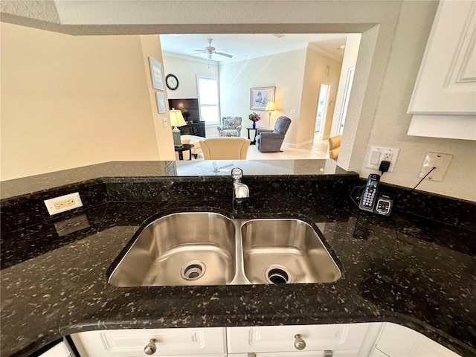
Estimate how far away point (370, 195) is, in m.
0.87
